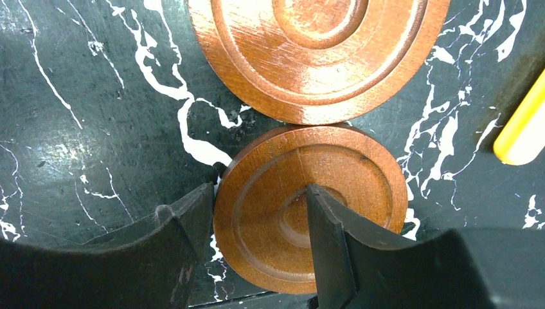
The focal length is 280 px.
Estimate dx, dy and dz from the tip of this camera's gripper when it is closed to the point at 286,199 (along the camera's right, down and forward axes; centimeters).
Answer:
(1.5, 0.5, 0.2)

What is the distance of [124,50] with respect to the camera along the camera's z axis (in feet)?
0.40

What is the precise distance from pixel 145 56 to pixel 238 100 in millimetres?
45

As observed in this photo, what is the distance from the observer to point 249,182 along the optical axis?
14.3 cm

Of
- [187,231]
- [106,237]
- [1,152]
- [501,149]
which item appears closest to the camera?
[106,237]

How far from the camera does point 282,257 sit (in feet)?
0.54

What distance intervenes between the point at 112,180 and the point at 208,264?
75 mm

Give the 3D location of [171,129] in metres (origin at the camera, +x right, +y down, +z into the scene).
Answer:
(-0.050, -0.014, 0.137)

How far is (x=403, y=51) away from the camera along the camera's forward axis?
0.12 meters

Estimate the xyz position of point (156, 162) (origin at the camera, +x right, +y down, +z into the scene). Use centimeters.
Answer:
(-6.0, 0.3, 14.3)

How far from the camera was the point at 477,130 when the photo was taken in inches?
6.15

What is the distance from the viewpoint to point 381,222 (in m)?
0.16

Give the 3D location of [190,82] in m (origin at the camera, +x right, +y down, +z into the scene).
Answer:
(-0.038, -0.035, 0.130)

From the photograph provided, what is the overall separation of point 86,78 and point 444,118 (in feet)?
0.59

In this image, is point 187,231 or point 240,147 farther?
point 240,147

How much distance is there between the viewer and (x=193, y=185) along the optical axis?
0.15 m

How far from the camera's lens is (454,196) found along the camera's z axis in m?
0.17

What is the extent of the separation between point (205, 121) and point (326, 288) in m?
0.09

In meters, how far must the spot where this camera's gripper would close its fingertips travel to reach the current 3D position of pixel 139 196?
0.06

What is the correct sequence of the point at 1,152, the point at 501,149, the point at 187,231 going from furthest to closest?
1. the point at 501,149
2. the point at 1,152
3. the point at 187,231

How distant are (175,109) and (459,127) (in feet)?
0.50

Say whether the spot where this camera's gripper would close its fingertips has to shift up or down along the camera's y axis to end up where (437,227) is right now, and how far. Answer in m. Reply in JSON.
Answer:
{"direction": "down", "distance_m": 0.028}

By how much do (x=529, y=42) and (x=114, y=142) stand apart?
21.4 cm

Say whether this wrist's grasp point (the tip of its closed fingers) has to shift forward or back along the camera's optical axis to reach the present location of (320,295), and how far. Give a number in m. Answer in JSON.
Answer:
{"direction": "back", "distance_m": 0.041}

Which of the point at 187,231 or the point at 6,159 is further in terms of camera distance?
the point at 6,159

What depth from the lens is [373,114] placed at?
146 mm

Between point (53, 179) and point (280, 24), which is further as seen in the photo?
point (53, 179)
